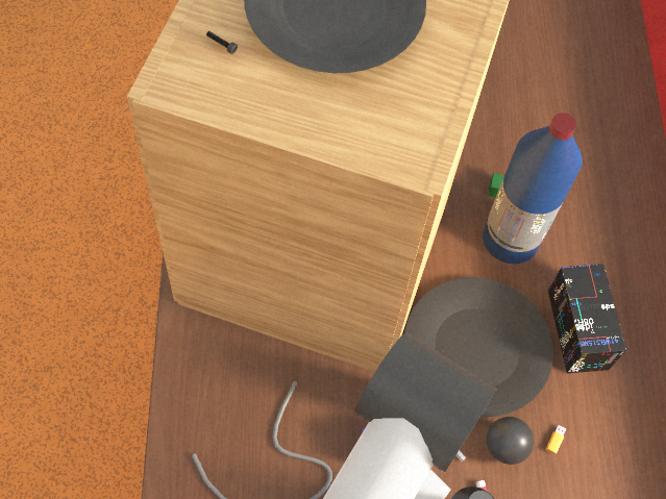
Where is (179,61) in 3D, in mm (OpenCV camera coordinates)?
(-157, -193, 1006)

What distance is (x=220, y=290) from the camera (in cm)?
133.1

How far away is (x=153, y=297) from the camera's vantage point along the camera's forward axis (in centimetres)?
225.7

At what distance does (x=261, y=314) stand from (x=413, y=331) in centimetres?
22.5

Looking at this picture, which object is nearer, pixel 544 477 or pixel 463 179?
pixel 544 477

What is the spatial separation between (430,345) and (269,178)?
493 mm

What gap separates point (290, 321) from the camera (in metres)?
1.343

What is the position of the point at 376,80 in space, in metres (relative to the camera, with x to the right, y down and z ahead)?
(0.045, -0.173, 1.008)

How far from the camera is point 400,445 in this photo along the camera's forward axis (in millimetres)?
810

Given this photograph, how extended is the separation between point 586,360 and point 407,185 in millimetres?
549

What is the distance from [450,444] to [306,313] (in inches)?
20.29

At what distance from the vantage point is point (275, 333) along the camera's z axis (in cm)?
140.3

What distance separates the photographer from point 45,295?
224.6 centimetres

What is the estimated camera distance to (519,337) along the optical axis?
1432 millimetres

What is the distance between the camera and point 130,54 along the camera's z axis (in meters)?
2.566

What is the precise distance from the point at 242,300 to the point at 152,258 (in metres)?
1.011

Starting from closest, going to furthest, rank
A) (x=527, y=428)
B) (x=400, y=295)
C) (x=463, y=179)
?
(x=400, y=295) → (x=527, y=428) → (x=463, y=179)

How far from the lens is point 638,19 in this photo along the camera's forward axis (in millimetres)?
1718

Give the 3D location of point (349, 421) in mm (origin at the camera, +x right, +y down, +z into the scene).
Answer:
(23, 239, 1367)

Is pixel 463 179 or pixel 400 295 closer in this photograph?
pixel 400 295

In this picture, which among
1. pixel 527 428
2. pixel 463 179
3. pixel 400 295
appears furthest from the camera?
pixel 463 179

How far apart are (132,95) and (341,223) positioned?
0.256m
